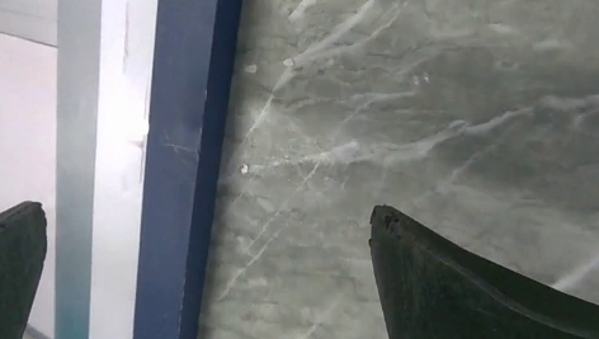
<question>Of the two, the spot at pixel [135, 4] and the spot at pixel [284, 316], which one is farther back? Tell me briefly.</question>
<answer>That would be the spot at pixel [284, 316].</answer>
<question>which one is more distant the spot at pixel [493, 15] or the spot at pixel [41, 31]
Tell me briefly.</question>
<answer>The spot at pixel [41, 31] is the farther one.</answer>
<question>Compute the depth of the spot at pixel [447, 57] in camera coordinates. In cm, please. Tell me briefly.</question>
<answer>It's 16.5cm away.</answer>
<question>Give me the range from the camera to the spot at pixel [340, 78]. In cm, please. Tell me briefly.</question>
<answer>Roughly 17.6cm from the viewpoint.</answer>
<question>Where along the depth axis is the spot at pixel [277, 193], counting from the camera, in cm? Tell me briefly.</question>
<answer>Its depth is about 19.8cm.</answer>
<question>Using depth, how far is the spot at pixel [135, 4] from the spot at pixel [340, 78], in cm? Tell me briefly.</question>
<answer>7.2cm or so.</answer>
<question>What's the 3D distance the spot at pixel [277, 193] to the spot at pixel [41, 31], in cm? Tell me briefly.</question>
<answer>10.6cm or so.</answer>
